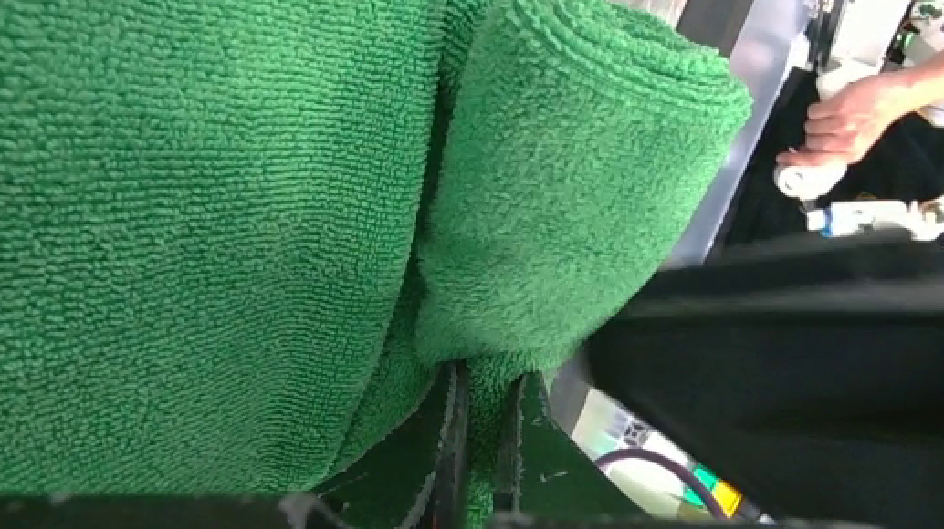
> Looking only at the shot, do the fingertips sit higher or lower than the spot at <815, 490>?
higher
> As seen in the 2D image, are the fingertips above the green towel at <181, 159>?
no
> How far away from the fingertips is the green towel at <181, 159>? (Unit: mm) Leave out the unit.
81
